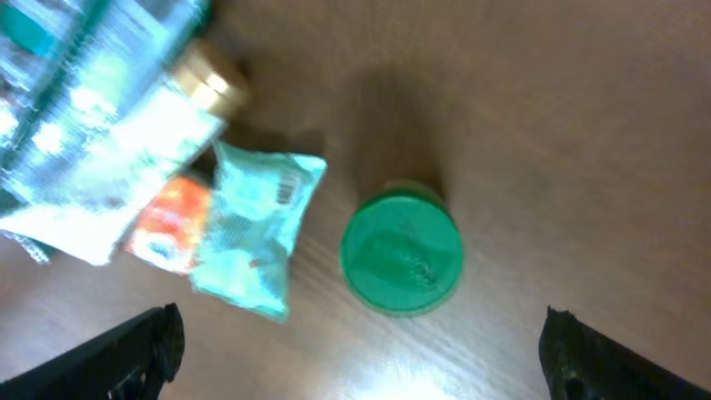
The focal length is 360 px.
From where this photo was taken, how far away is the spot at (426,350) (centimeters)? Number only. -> 28.8
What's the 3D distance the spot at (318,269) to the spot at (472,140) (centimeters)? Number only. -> 15.3
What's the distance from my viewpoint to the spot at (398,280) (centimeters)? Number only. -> 19.3
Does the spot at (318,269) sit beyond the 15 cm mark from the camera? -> yes
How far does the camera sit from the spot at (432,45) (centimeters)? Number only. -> 25.0
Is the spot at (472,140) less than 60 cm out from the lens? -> yes
